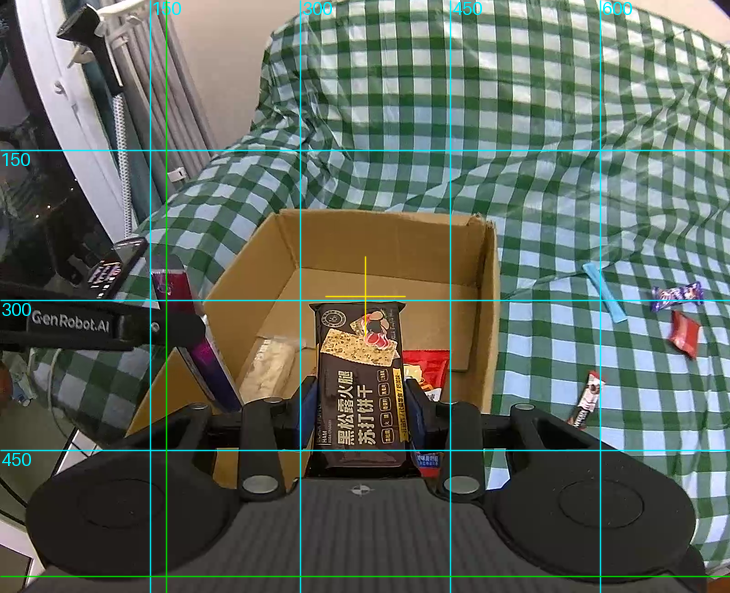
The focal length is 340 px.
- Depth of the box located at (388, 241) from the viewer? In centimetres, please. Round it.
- Around 40 centimeters
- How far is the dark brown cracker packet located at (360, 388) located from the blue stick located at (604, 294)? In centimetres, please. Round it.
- Around 42 centimeters
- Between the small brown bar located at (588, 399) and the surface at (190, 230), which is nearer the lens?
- The small brown bar located at (588, 399)
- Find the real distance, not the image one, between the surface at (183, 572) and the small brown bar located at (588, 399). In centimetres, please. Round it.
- Around 38 centimeters
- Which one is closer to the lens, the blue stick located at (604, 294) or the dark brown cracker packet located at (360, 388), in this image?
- The dark brown cracker packet
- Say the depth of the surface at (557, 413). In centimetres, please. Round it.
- Around 30 centimeters
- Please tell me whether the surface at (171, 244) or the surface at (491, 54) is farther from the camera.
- The surface at (491, 54)
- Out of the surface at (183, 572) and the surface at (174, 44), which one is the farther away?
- The surface at (174, 44)
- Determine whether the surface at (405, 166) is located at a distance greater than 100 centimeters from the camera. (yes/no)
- No
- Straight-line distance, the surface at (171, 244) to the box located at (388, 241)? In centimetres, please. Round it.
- Around 27 centimeters
